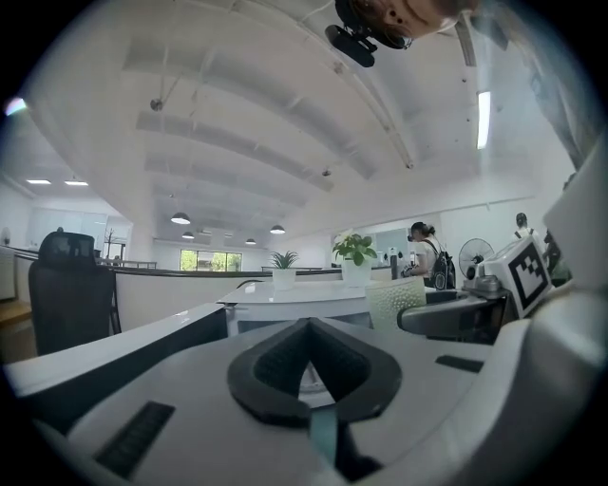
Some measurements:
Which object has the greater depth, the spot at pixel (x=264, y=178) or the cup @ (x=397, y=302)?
That would be the spot at pixel (x=264, y=178).
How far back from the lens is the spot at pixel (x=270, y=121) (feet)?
Depth: 7.1 feet.
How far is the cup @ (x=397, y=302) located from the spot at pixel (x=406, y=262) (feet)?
Roughly 14.6 feet.
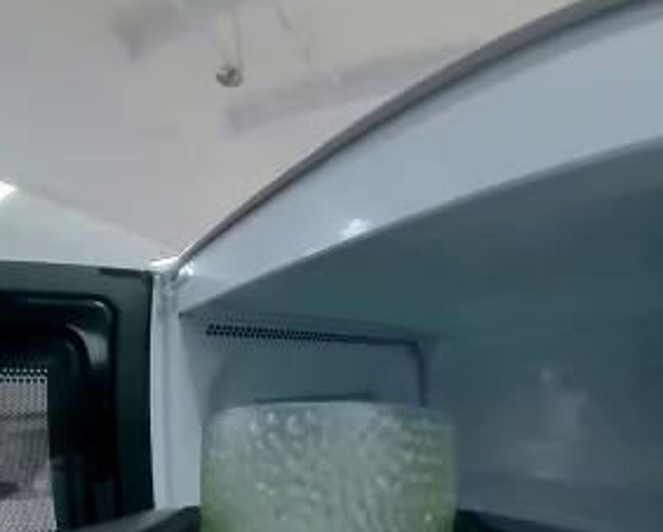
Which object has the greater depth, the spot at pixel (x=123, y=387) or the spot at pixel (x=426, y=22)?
That would be the spot at pixel (x=426, y=22).
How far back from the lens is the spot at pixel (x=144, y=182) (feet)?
Depth: 10.1 feet.
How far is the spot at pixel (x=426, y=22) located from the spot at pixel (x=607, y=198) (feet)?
Roughly 11.3 feet.
